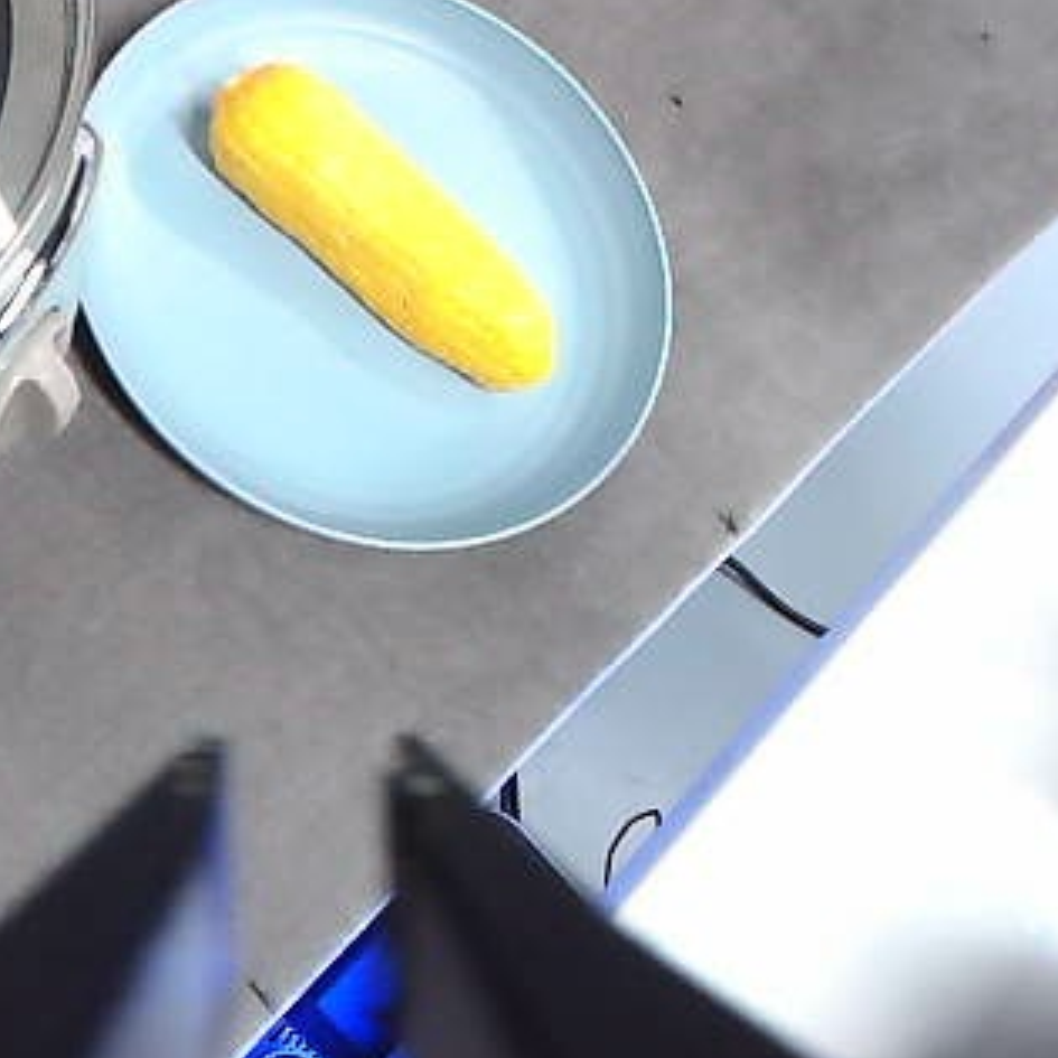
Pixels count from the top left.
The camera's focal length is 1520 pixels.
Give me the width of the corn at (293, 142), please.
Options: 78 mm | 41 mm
41 mm
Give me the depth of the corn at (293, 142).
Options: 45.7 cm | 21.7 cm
45.7 cm
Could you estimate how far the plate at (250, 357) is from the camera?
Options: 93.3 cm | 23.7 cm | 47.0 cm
47.0 cm
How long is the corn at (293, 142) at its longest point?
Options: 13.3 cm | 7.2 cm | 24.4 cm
13.3 cm
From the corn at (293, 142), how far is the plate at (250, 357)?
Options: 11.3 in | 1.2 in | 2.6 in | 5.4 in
2.6 in
